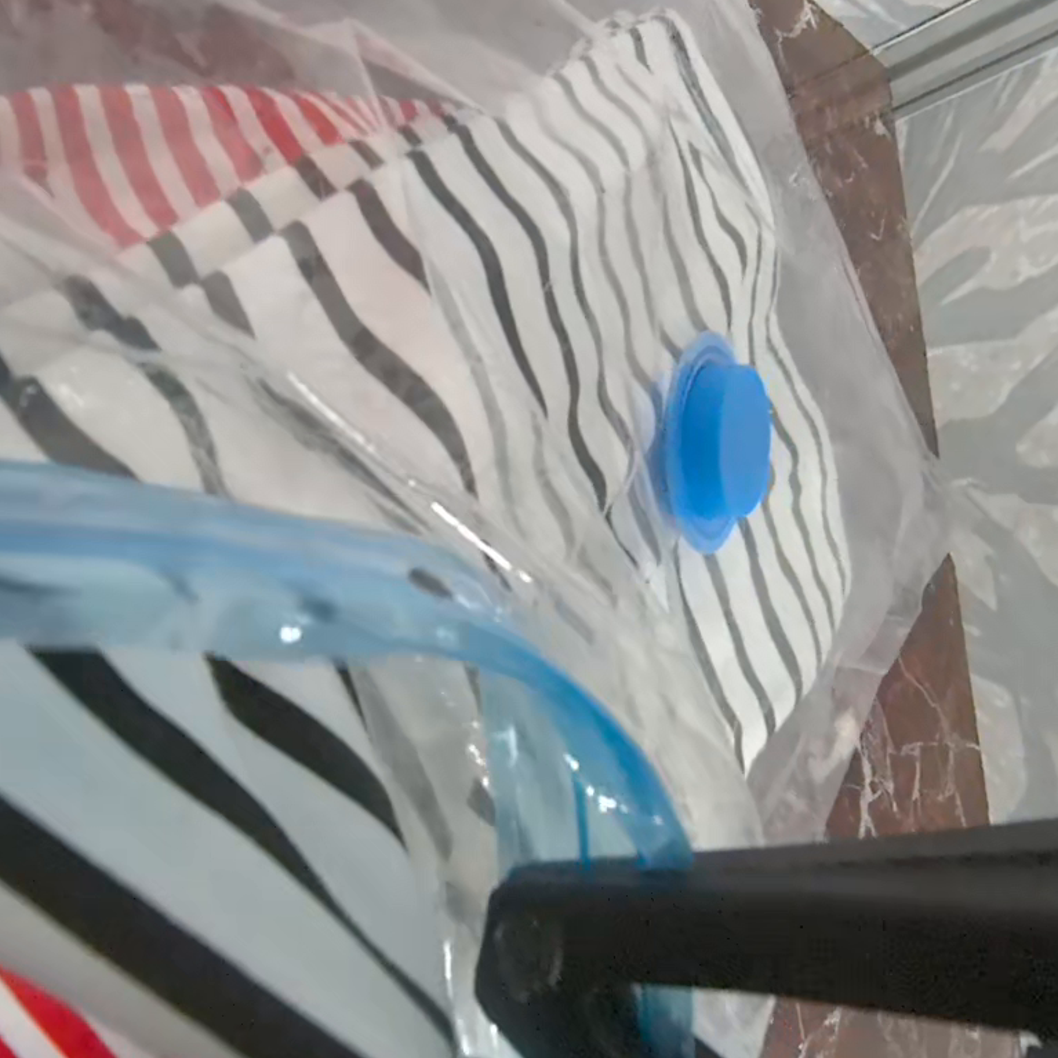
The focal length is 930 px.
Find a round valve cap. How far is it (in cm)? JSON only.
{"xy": [717, 460], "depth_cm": 26.5}
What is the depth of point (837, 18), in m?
0.529
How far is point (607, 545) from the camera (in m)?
0.247
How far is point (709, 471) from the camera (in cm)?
26.6
